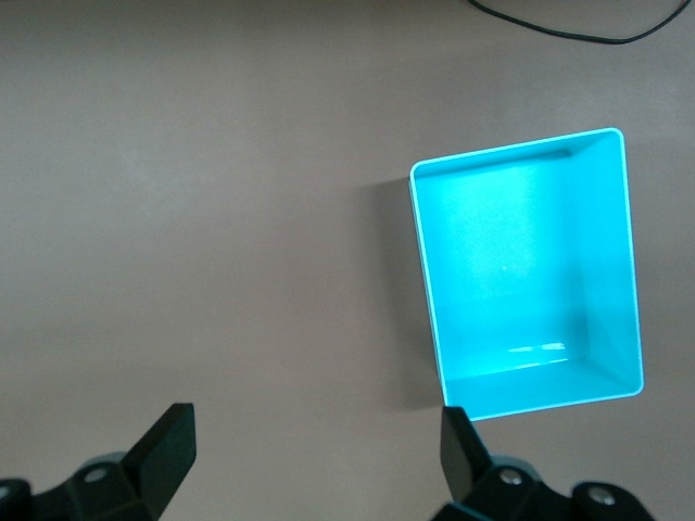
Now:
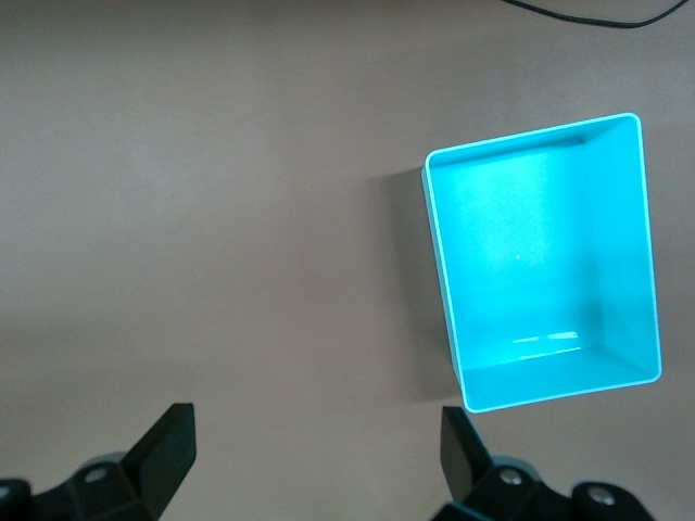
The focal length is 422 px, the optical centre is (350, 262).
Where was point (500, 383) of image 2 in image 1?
[483, 393]
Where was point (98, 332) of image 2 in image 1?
[84, 335]
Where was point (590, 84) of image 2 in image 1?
[577, 98]
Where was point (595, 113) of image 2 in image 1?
[582, 127]
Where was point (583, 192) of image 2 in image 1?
[569, 205]
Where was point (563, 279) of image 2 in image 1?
[548, 290]
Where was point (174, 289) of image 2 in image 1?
[161, 293]
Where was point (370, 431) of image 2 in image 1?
[355, 439]
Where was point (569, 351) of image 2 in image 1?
[554, 362]
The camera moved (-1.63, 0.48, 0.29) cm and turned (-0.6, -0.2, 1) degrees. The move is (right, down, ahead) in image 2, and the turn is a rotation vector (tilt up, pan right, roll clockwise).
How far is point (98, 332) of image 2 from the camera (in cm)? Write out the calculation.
Same point in image 1: (84, 335)
Lens distortion: small
Without the rotation = (84, 335) rotated by (0.6, 0.2, -1) degrees = (88, 335)
Parallax in x = 88 − 98 = -10 px
Pixels from centre = 88 − 350 = -262 px
Depth = (focal length × move right − pixels from centre × move ahead) / parallax = (422 × (-1.63) − (-262) × 0.29) / (-10) = (-687.86 − (-75.98)) / (-10) = -611.88 / (-10) = 61.2 cm
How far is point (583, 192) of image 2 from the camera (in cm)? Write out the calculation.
Same point in image 1: (569, 205)
Lens distortion: small
Without the rotation = (569, 205) rotated by (0.6, 0.2, -1) degrees = (570, 197)
Parallax in x = 570 − 583 = -13 px
Pixels from centre = 570 − 350 = 220 px
Depth = (focal length × move right − pixels from centre × move ahead) / parallax = (422 × (-1.63) − 220 × 0.29) / (-13) = (-687.86 − 63.8) / (-13) = -751.66 / (-13) = 57.8 cm
